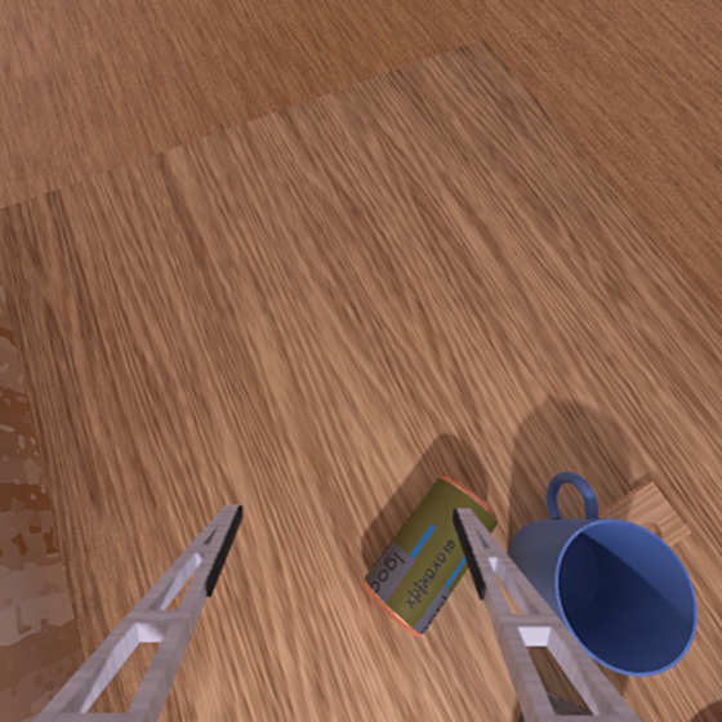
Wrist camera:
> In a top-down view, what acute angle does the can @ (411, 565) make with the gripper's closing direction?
51°
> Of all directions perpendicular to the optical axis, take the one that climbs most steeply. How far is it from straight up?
71°
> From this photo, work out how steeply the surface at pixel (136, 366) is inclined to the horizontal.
0°
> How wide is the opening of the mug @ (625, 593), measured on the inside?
9.3cm
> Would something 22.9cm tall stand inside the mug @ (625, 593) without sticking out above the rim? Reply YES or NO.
NO
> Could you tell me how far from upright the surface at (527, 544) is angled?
3°
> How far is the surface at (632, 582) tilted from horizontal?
87°
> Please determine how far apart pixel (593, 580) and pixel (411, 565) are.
18.9cm
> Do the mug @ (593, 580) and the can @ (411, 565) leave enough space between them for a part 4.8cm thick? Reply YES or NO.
NO
